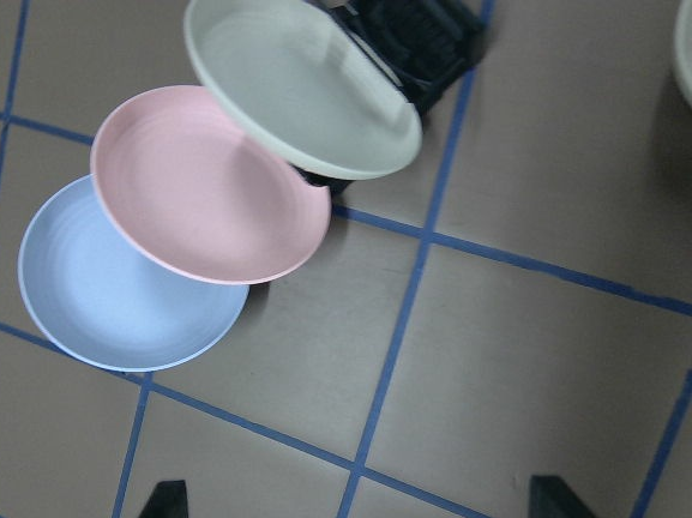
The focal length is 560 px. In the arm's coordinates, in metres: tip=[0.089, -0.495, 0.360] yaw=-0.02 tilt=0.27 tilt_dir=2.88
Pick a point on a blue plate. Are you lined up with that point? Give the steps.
Blue plate: pixel (125, 314)
Spot straight below the gripper: (432, 330)
Gap right in the picture ≈ -0.286 m
Gap up in the picture ≈ 0.019 m
Picture right, in the arm's axes = (cos(yaw), sin(yaw)) = (cos(-0.02), sin(-0.02)) = (1.000, -0.020)
Picture up, in the arm's axes = (-sin(yaw), cos(yaw)) = (0.020, 1.000)
Move = gap right × picture right + gap up × picture up = -0.286 × (1.000, -0.020) + 0.019 × (0.020, 1.000) = (-0.286, 0.025) m
New position = tip + move = (0.089, -0.495) + (-0.286, 0.025) = (-0.197, -0.470) m
Length of the move = √((-0.286)² + 0.025²) = 0.287 m
Lined up (within 0.02 m)? 0.287 ≥ 0.02, so no
